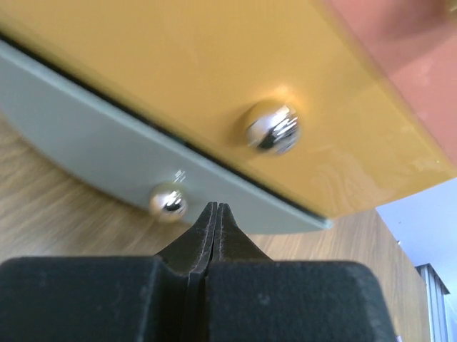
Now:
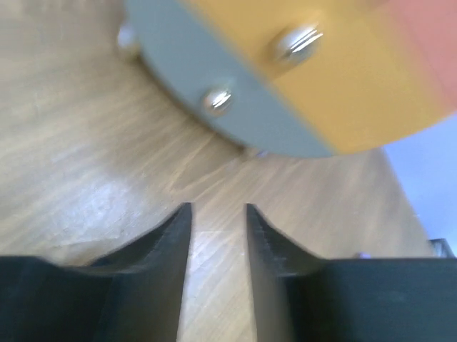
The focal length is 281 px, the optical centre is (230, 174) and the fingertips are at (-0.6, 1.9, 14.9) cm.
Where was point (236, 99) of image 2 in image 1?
[195, 194]
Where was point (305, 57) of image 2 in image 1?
[292, 142]
